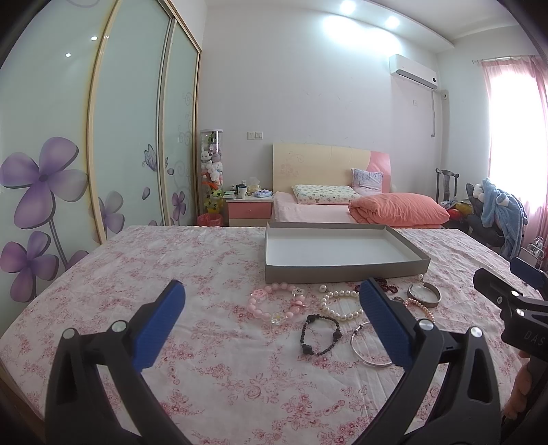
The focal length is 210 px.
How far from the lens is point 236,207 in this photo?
2.115m

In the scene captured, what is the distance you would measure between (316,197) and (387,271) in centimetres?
167.7

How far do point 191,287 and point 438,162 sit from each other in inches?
141.78

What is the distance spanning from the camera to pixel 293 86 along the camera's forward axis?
6.784ft

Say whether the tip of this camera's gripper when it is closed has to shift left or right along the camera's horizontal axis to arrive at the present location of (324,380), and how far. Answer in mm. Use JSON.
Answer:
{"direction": "right", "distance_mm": 52}

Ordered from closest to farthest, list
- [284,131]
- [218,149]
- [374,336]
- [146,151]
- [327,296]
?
[374,336] → [327,296] → [146,151] → [218,149] → [284,131]

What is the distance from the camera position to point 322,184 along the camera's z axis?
7.763 ft

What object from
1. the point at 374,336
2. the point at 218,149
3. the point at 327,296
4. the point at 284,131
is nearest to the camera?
the point at 374,336

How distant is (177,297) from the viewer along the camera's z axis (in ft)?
0.308

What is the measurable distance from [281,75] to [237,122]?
787mm

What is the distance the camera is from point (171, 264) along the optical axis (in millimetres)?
372

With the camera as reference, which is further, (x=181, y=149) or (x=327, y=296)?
(x=181, y=149)

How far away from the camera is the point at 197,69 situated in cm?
186.4

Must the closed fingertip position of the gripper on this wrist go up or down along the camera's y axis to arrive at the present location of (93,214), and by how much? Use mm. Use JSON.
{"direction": "up", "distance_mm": 77}

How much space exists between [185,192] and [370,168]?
7.056 feet

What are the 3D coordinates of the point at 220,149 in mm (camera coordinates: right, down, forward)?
(-561, -790, 2092)

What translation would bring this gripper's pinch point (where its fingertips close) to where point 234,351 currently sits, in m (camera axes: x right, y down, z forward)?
(-0.044, 0.111, 0.073)

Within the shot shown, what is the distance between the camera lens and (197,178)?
7.660 ft

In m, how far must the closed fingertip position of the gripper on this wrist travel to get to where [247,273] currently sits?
0.246

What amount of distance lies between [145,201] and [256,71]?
1.905 m

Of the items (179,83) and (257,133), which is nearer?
(179,83)

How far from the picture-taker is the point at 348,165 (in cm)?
231.7

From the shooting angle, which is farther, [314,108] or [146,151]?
[314,108]

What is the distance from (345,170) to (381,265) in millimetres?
2226

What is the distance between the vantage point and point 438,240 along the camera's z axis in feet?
1.614

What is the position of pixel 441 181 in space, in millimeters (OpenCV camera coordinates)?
(2230, -554, 2086)

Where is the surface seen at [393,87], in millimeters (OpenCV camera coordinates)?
(1627, -1849, 2069)
